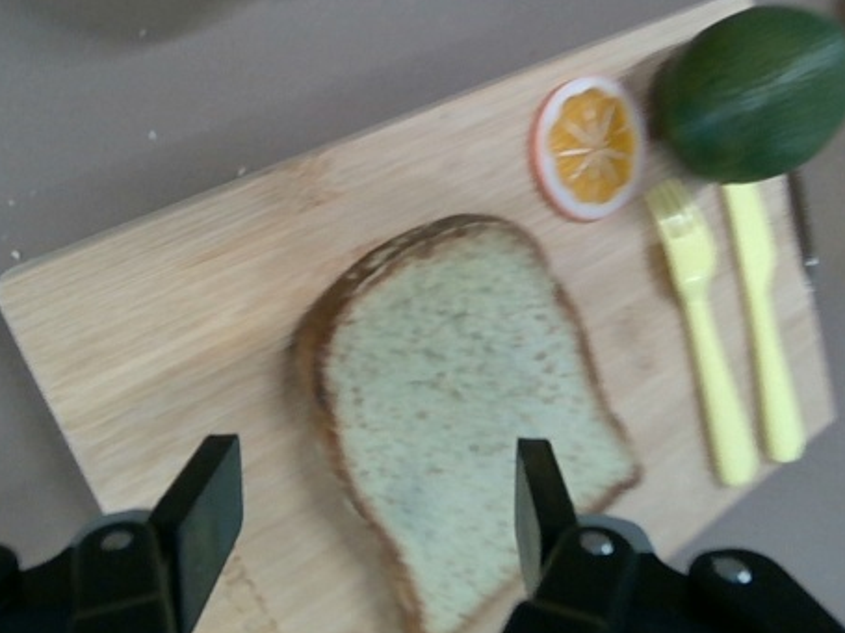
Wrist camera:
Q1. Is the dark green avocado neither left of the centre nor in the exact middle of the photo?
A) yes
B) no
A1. A) yes

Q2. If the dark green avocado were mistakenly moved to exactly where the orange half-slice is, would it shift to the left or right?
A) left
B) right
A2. A) left

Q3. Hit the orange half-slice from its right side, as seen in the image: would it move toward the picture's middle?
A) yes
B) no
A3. A) yes

